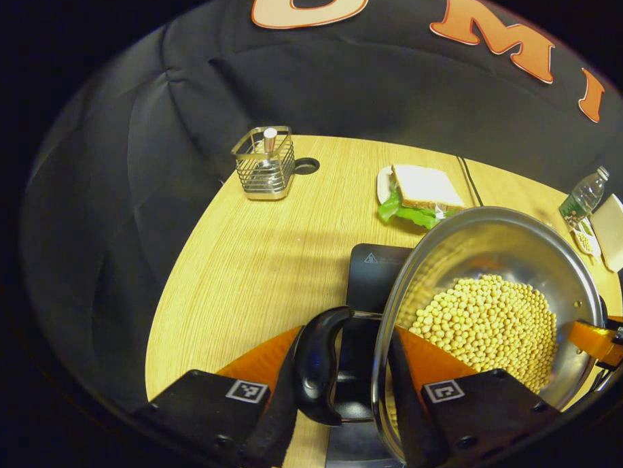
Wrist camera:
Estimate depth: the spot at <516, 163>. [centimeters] It's about 38.0 centimeters away.
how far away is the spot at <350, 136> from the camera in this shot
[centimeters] The camera is 51.8 centimeters from the spot at <350, 136>.
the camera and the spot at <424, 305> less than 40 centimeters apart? yes
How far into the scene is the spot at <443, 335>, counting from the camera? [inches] I'd estimate 5.6 inches.
